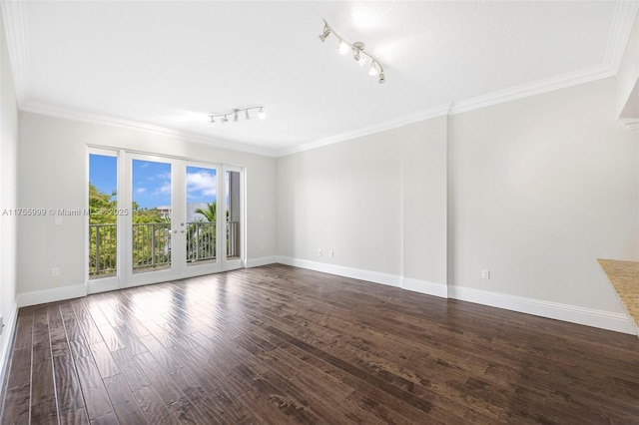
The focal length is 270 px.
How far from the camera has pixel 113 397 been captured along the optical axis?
1859 mm

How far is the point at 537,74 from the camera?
3037mm

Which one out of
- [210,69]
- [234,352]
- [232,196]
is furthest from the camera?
[232,196]

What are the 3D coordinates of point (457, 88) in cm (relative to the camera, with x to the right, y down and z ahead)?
(174, -157, 340)

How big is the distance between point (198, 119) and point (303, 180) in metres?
2.52

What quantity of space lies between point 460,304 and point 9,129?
548 cm

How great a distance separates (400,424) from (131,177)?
202 inches

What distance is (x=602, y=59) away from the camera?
2.74m

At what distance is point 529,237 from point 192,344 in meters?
4.00

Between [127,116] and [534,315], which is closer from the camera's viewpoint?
[534,315]

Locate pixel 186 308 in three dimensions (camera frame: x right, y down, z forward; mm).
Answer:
(-1762, 1273, 3566)

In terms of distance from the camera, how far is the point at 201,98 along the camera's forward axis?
3.62 meters

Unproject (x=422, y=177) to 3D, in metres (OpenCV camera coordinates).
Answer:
(1.61, -0.55, 4.20)

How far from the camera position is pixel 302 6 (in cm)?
203

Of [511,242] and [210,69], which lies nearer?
[210,69]

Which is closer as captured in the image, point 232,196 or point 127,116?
point 127,116

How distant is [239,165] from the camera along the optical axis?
20.0 feet

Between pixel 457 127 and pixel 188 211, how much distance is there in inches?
197

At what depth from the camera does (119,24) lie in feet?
7.25

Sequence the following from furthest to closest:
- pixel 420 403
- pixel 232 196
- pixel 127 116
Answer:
pixel 232 196, pixel 127 116, pixel 420 403

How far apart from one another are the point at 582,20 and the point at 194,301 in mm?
5099

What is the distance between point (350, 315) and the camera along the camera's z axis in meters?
3.31

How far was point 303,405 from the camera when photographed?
5.81 ft
